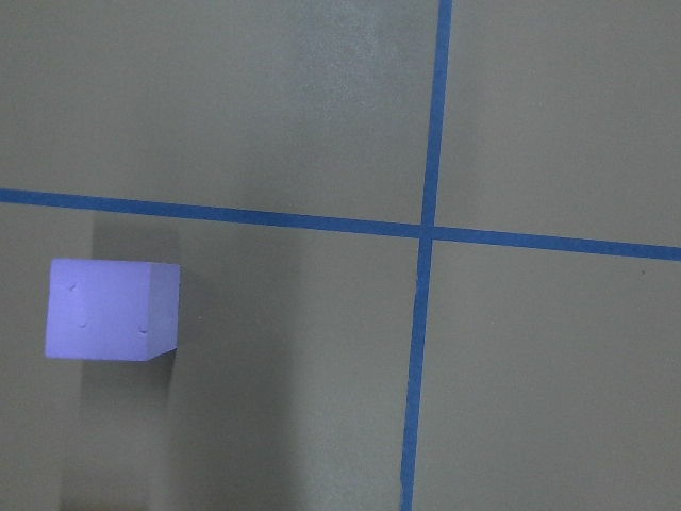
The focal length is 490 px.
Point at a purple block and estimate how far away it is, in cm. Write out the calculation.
Position in the image: (112, 311)
Endpoints: (110, 359), (114, 261)
Size in the image = sqrt((114 - 110)**2 + (359 - 261)**2) = 98 px
True size ~ 5.9 cm
Depth = focal length * true size / size in the image = 490 * 5.9 / 98 = 29.5 cm
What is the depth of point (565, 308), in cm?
36.4
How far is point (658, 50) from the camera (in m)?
0.374
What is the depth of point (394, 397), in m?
0.359
